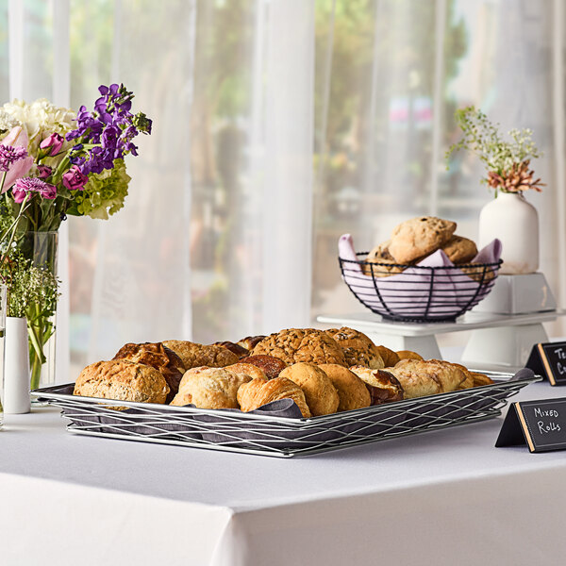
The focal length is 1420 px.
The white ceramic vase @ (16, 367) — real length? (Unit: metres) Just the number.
0.1

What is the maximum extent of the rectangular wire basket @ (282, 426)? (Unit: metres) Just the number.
0.4

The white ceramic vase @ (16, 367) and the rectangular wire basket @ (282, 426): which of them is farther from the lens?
white ceramic vase

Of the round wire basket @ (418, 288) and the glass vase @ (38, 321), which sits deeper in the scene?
round wire basket

